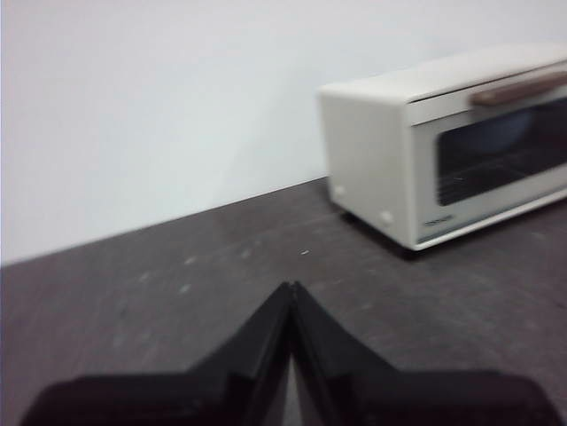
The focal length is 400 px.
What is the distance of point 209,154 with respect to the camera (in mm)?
730

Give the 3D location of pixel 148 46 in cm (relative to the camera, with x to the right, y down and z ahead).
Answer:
(-22.3, -26.3, 63.7)

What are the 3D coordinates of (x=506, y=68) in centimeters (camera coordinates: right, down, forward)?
(23.2, -15.6, 43.4)

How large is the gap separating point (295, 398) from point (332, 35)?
2.052 feet

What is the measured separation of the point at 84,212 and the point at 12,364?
0.308m

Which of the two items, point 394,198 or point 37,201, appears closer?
point 394,198

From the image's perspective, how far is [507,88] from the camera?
40.5cm

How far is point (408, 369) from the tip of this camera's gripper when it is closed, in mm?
265

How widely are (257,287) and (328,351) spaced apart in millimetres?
420

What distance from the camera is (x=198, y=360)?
395mm

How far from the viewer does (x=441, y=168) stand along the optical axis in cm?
44.5

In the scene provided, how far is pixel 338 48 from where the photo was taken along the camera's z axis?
0.748 m

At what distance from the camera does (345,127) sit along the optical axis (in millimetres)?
530

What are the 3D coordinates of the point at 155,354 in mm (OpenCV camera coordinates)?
(-137, 143, 412)

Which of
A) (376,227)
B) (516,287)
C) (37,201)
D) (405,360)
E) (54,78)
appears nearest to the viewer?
(405,360)

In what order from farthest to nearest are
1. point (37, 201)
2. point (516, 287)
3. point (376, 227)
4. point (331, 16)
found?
point (331, 16) → point (37, 201) → point (376, 227) → point (516, 287)

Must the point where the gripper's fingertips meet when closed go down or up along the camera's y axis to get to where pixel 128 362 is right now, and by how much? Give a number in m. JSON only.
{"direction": "down", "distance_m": 0.120}

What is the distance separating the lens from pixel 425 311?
1.355 feet

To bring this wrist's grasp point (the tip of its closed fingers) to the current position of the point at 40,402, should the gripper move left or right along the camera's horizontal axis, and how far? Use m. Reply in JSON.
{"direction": "left", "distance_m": 0.034}

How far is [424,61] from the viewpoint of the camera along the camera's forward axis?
83.3 centimetres

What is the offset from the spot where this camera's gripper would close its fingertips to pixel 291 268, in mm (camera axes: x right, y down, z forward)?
(1, 42, 403)

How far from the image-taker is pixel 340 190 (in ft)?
1.994

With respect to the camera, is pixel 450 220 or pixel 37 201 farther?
pixel 37 201

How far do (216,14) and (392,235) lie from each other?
17.93 inches

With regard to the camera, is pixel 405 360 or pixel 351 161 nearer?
pixel 405 360

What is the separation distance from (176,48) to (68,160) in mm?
250

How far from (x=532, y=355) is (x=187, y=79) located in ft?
1.997
